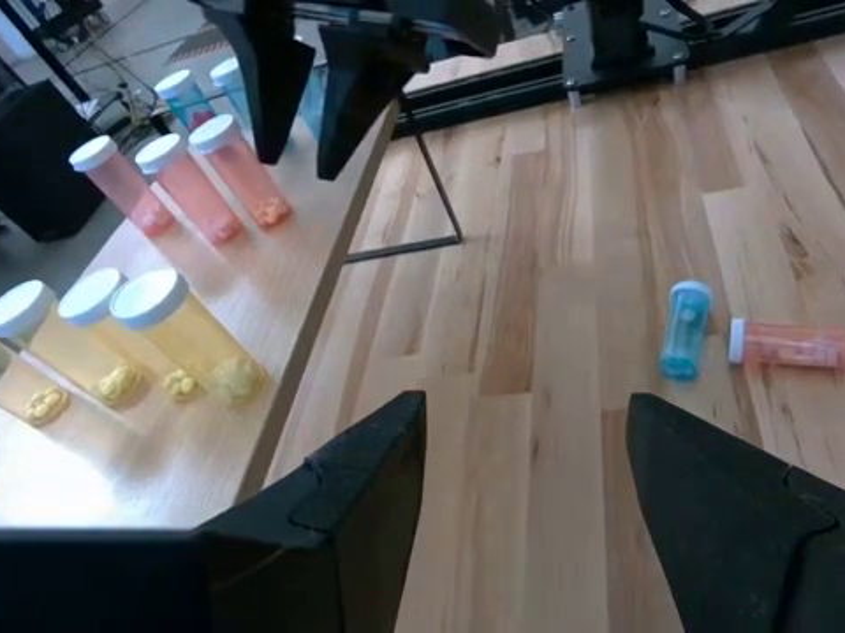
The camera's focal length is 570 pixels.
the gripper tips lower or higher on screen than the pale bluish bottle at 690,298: lower
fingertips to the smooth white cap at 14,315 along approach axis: 0.12 metres
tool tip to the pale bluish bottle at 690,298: 0.28 metres
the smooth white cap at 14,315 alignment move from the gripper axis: left 0.20 metres and down 0.02 metres
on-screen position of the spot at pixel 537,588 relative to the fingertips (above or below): below
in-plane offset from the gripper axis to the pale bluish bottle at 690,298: right 0.12 metres and down 0.06 metres
